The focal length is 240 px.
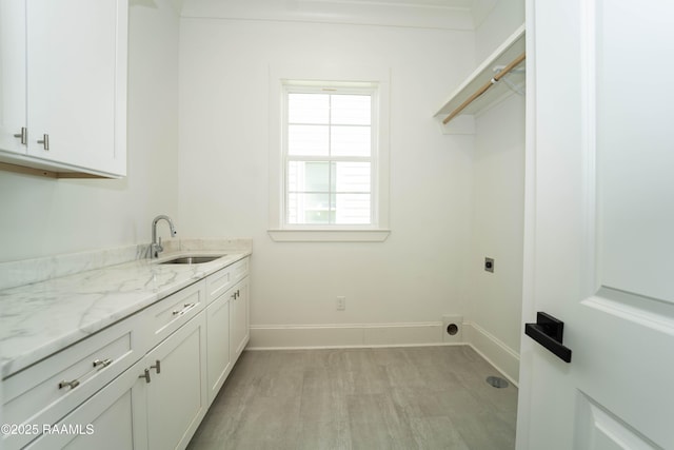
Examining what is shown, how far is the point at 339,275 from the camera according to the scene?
2227 mm

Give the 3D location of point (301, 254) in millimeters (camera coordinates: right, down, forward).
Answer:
(-331, 277, 2209)

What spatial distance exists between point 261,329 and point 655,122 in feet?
7.94

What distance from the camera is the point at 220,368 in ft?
4.90

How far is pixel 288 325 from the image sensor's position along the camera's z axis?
218 cm

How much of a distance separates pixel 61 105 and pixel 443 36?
2.81 metres

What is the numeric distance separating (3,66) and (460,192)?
2.71 meters

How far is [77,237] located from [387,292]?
2.20m

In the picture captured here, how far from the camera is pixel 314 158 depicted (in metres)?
2.32

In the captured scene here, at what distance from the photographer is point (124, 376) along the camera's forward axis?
0.77 metres

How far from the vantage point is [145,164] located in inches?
69.9

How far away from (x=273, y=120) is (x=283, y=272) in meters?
1.40

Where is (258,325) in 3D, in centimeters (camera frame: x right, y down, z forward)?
(-72, 92, 217)

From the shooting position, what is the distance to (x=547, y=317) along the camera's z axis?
56cm

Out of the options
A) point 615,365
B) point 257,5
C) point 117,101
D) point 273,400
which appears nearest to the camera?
point 615,365

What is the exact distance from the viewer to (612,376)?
43 centimetres

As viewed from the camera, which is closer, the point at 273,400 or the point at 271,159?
the point at 273,400

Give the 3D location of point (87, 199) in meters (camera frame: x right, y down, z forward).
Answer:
(-1.42, -0.14, 1.34)

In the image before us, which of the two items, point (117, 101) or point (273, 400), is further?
point (273, 400)

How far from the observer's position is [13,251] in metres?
1.02

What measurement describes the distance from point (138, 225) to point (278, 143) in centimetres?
126

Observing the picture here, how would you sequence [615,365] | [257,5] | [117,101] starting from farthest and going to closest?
[257,5] → [117,101] → [615,365]

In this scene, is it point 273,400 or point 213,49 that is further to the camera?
point 213,49
